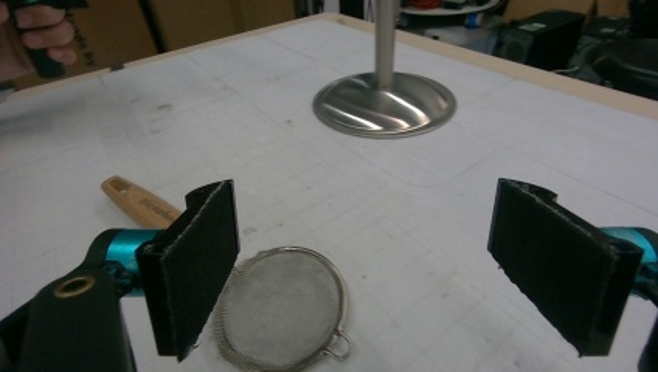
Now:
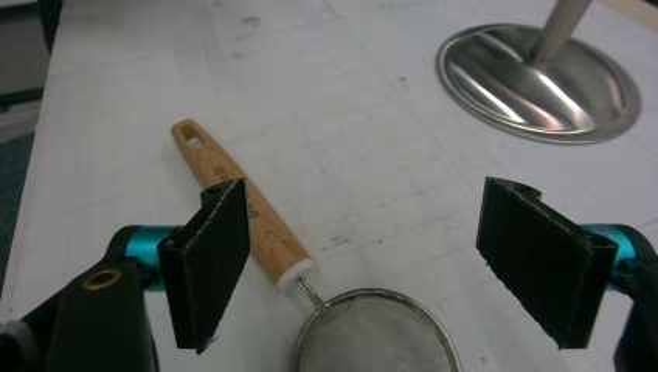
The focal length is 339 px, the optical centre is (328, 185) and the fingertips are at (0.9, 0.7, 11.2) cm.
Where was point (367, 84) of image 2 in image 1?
[261, 130]
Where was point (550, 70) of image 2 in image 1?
[393, 92]
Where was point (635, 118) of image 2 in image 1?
[454, 110]
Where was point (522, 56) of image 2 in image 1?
[369, 86]
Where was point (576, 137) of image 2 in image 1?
[417, 130]
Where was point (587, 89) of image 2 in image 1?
[420, 98]
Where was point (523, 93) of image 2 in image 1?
[378, 110]
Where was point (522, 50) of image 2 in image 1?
[369, 82]
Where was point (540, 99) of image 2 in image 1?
[393, 111]
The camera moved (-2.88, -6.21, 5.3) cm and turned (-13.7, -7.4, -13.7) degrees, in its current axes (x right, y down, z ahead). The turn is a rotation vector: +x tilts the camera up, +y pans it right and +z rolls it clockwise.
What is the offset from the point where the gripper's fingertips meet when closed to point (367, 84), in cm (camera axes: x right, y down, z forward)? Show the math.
Same point in image 1: (261, 130)
Lens distortion: small
Corrected for the turn = (261, 130) rotated by (13.7, 7.4, 13.7) degrees = (328, 34)
Parallax in y = 34 - 84 = -50 px
Pixels from centre = 34 - 185 = -151 px
Depth = (focal length * move down - pixels from centre * move ahead) / parallax = (339 * (-6.21) - (-151) * 5.3) / (-50) = (-2105.19 - (-800.3)) / (-50) = -1304.89 / (-50) = 26.1 cm
Right of the camera = (x - centre x) * depth / focal length = (367 - 328) * 26.1 / 339 = 3.0 cm
Down from the camera = (y - centre y) * depth / focal length = (84 - 185) * 26.1 / 339 = -7.8 cm
Offset = (right, down, depth) - fingertips = (3.0, -7.8, 26.1) - (0.9, 0.7, 11.2) = (2.1, -8.5, 14.9) cm
Between the fingers? no
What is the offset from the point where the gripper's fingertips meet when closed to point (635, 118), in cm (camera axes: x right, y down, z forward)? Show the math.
Same point in image 1: (454, 110)
Lens distortion: small
Corrected for the turn = (454, 110) rotated by (13.7, 7.4, 13.7) degrees = (546, 55)
Parallax in x = 546 - 635 = -89 px
Pixels from centre = 546 - 328 = 218 px
Depth = (focal length * move right - pixels from centre * move ahead) / parallax = (339 * (-2.88) - 218 * 5.3) / (-89) = (-976.32 - 1155.4) / (-89) = -2131.72 / (-89) = 24.0 cm
Right of the camera ~ 22.0 cm
Down from the camera ~ -4.8 cm
Offset = (right, down, depth) - fingertips = (22.0, -4.8, 24.0) - (0.9, 0.7, 11.2) = (21.1, -5.5, 12.8) cm
Between the fingers? no
